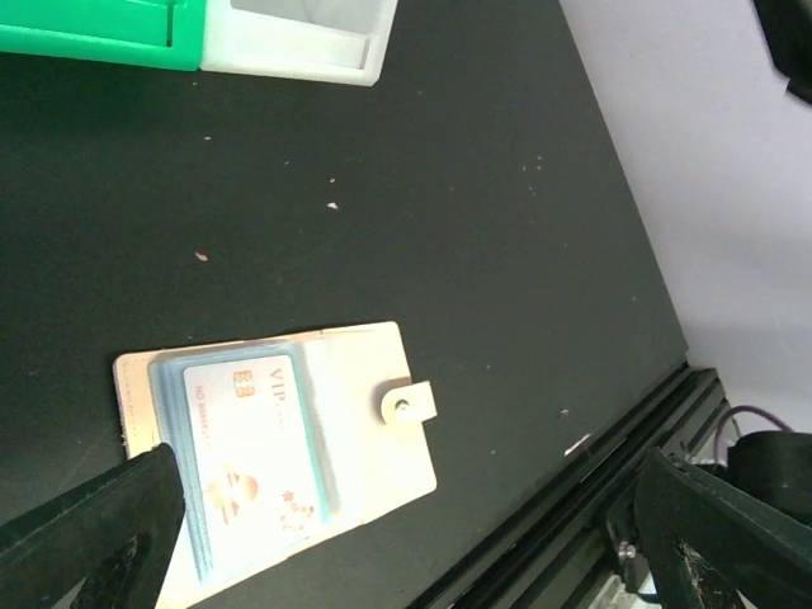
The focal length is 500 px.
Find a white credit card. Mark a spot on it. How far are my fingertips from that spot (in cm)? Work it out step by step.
Where the fingertips would meet: pixel (410, 480), depth ≈ 9.6 cm
White credit card: pixel (258, 475), depth ≈ 22.1 cm
Ahead = object depth - fingertip depth = 22.1 - 9.6 = 12.5 cm
Right of the fingertips ≈ -6.7 cm
Down from the fingertips ≈ 4.1 cm
Straight-line distance = √(ahead² + right² + down²) = √(12.5² + (-6.7)² + 4.1²) = 14.8 cm
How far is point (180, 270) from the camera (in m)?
0.234
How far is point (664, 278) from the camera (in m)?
0.659
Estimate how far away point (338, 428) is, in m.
0.258
